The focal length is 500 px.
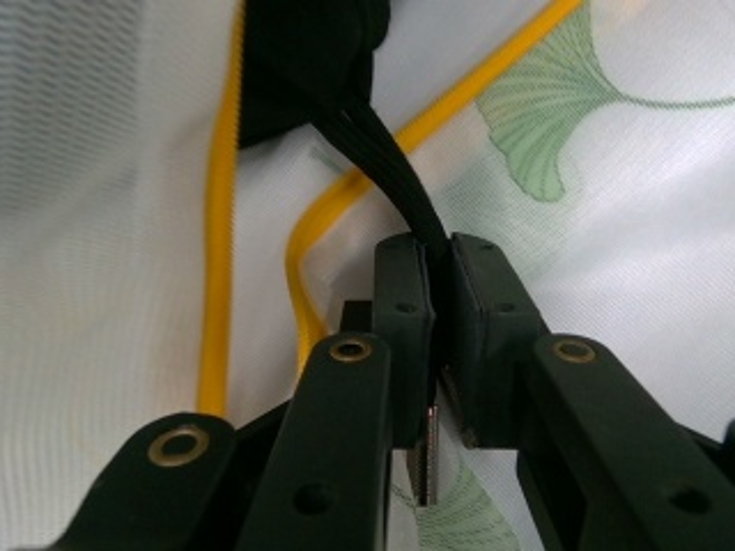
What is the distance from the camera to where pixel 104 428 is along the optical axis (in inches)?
4.25

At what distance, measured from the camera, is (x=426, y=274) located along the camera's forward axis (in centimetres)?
9.0

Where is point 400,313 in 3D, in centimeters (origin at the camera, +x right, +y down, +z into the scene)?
(0.5, 0.6, 7.7)

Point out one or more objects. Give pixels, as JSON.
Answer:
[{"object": "black cord", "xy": [391, 157]}]

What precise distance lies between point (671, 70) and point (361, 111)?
7.7cm

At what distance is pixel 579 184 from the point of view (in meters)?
0.113

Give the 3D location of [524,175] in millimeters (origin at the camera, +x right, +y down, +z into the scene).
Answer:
(37, -23, 114)

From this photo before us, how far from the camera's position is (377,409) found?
0.060m

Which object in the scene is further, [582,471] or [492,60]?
[492,60]

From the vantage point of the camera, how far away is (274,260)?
0.354 ft

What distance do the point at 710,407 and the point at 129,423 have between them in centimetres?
12.7

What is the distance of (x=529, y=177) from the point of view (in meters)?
0.114

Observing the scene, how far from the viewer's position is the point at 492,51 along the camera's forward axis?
0.117 meters

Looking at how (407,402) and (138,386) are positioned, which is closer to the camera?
(407,402)

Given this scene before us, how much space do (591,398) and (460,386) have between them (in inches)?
1.17

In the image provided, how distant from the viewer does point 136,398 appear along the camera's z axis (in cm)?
10.8

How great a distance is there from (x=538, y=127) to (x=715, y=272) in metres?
0.052
